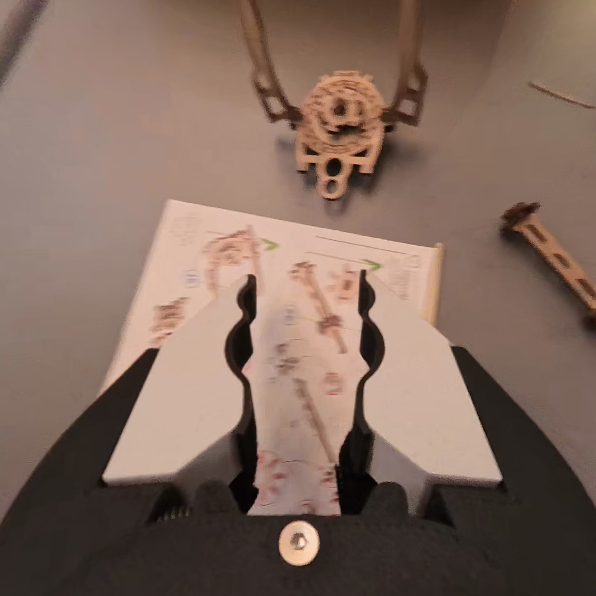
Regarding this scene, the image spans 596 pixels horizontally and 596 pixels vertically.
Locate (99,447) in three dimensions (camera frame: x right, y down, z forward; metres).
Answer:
(-0.039, 0.030, 0.069)

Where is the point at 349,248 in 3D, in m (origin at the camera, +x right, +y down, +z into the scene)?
(0.026, -0.025, 0.170)

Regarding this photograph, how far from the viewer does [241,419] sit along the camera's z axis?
73mm

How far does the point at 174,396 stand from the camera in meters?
0.08

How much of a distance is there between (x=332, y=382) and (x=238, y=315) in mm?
69

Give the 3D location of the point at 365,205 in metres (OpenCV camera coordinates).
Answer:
(0.035, -0.048, 0.175)

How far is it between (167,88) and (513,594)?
0.850 feet

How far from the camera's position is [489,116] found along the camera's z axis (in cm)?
17.6

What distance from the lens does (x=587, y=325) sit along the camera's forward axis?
0.14m

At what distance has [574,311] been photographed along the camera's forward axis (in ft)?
0.48

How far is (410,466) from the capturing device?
0.06 meters

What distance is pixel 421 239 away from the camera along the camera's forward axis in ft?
0.54

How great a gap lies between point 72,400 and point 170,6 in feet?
0.81

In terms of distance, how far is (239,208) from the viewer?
185mm

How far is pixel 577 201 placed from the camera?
0.16 meters
